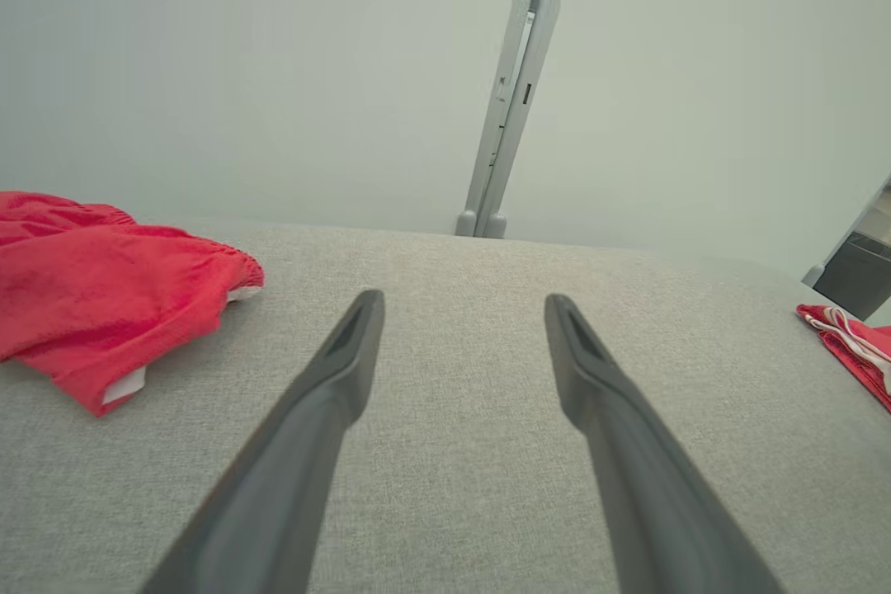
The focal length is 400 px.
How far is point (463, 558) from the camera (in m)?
0.20
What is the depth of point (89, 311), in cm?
21.1
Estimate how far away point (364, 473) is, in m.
0.22
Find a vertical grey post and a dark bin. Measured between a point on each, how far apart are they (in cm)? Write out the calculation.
Vertical grey post: pixel (505, 124), depth: about 77.0 cm
Dark bin: pixel (864, 276), depth: about 108.1 cm
Gap in the image plane: about 110.2 cm
Depth gap = 108.1 - 77.0 = 31.1 cm
Straight-line distance = sqrt(gap in the image plane^2 + depth gap^2) = sqrt(110.2^2 + 31.1^2) = 114.5 cm
